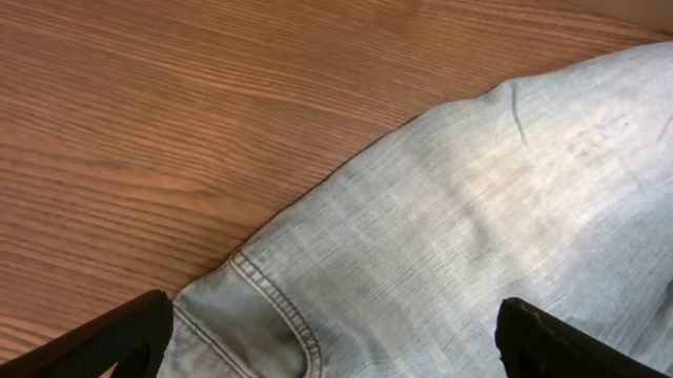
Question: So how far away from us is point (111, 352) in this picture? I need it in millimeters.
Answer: 71 mm

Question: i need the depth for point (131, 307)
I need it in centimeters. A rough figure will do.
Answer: 8 cm

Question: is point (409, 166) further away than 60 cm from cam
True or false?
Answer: False

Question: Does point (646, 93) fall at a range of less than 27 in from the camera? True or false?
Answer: True

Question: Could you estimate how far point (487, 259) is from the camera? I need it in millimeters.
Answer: 263 mm

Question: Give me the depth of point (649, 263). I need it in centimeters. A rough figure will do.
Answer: 27 cm

